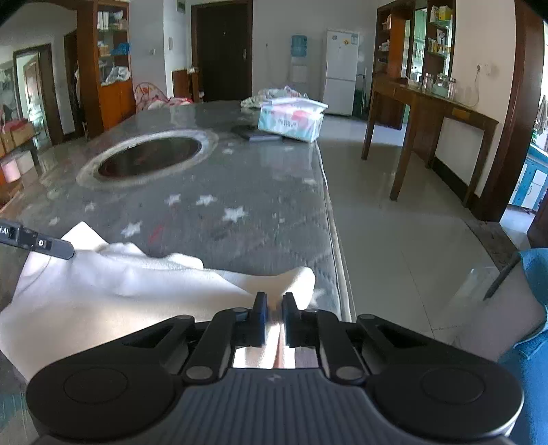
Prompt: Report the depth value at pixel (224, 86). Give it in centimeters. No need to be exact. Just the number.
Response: 387

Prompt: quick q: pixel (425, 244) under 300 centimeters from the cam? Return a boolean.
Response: True

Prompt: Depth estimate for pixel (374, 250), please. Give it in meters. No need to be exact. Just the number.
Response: 1.30

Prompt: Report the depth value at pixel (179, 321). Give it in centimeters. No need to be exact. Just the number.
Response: 8

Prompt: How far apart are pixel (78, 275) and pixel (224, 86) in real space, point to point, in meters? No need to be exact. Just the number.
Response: 4.64

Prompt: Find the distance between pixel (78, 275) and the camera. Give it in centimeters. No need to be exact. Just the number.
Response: 16

